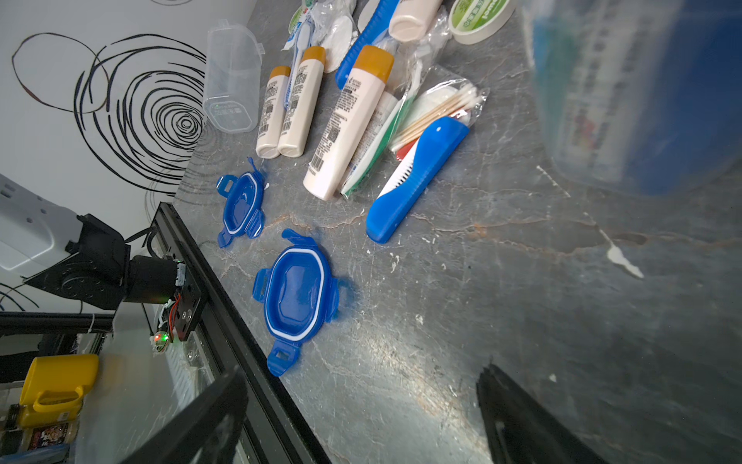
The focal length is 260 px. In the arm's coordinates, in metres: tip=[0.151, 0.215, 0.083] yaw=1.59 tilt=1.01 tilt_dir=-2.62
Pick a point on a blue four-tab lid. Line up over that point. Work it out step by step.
Blue four-tab lid: pixel (295, 287)
Where the gripper would land: (444, 364)
Error right in the picture ≈ -0.139 m
Error up in the picture ≈ 0.055 m
Picture right, in the arm's axes = (cos(yaw), sin(yaw)) = (cos(1.59), sin(1.59)) = (-0.019, 1.000)
Picture up, in the arm's axes = (-sin(yaw), cos(yaw)) = (-1.000, -0.019)
Move = error right · picture right + error up · picture up = -0.139 · (-0.019, 1.000) + 0.055 · (-1.000, -0.019) = (-0.052, -0.140) m
Goal = tip + move = (0.151, 0.215) + (-0.052, -0.140) = (0.099, 0.075) m
Distance to move = √((-0.052)² + (-0.140)²) = 0.149 m
Lined up to begin with (within 0.02 m)? 0.149 ≥ 0.02, so no
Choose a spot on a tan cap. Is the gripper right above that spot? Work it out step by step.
Tan cap: pixel (375, 60)
Where the gripper would land: (444, 364)
Error right in the picture ≈ -0.015 m
Error up in the picture ≈ 0.197 m
Picture right, in the arm's axes = (cos(yaw), sin(yaw)) = (cos(1.59), sin(1.59)) = (-0.019, 1.000)
Picture up, in the arm's axes = (-sin(yaw), cos(yaw)) = (-1.000, -0.019)
Move = error right · picture right + error up · picture up = -0.015 · (-0.019, 1.000) + 0.197 · (-1.000, -0.019) = (-0.197, -0.019) m
Goal = tip + move = (0.151, 0.215) + (-0.197, -0.019) = (-0.046, 0.196) m
Distance to move = √((-0.197)² + (-0.019)²) = 0.198 m
Lined up (within 0.02 m)? 0.198 ≥ 0.02, so no
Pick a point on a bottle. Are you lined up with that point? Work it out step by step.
Bottle: pixel (364, 86)
Where the gripper would land: (444, 364)
Error right in the picture ≈ -0.026 m
Error up in the picture ≈ 0.181 m
Picture right, in the arm's axes = (cos(yaw), sin(yaw)) = (cos(1.59), sin(1.59)) = (-0.019, 1.000)
Picture up, in the arm's axes = (-sin(yaw), cos(yaw)) = (-1.000, -0.019)
Move = error right · picture right + error up · picture up = -0.026 · (-0.019, 1.000) + 0.181 · (-1.000, -0.019) = (-0.181, -0.029) m
Goal = tip + move = (0.151, 0.215) + (-0.181, -0.029) = (-0.030, 0.186) m
Distance to move = √((-0.181)² + (-0.029)²) = 0.183 m
Lined up (within 0.02 m)? 0.183 ≥ 0.02, so no
